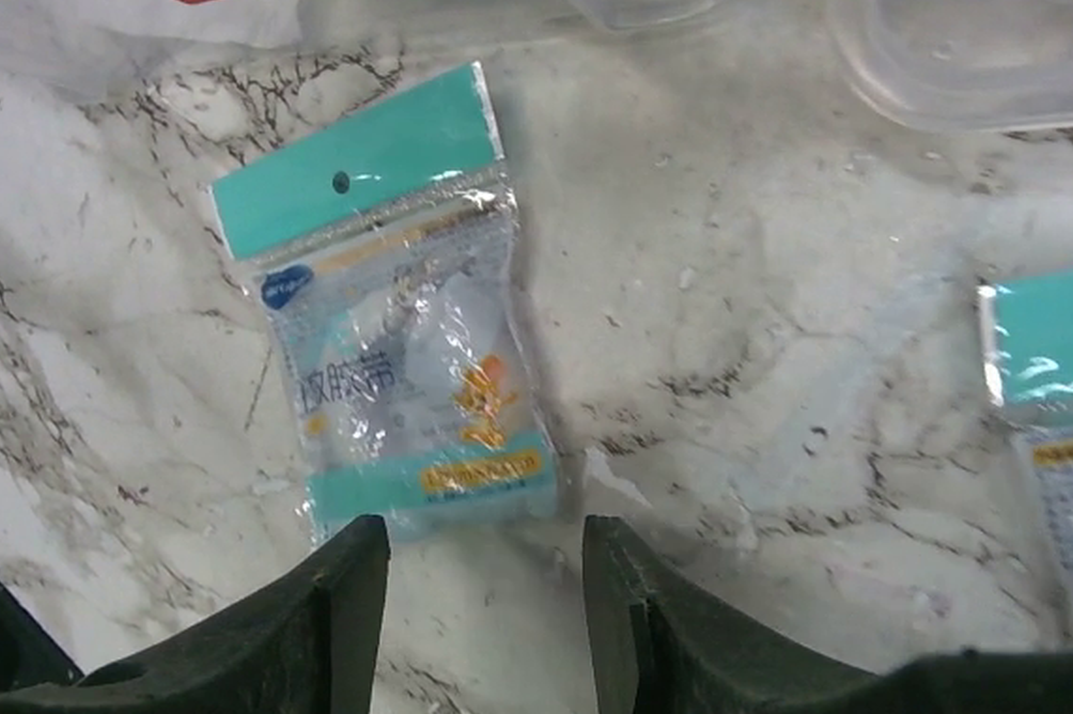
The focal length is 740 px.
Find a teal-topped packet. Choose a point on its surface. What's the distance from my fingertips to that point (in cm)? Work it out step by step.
Where the fingertips would meet: at (484, 528), depth ≈ 14.9 cm
Teal-topped packet: at (371, 232), depth ≈ 17.1 cm
Forward = object depth - fingertip depth = 17.1 - 14.9 = 2.2 cm
Right of the fingertips ≈ -2.7 cm
Down from the fingertips ≈ -6.6 cm
Distance = √(forward² + right² + down²) = √(2.2² + (-2.7)² + (-6.6)²) = 7.5 cm
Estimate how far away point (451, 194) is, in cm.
16.2
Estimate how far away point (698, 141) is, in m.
0.14
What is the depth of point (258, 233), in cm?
18.1
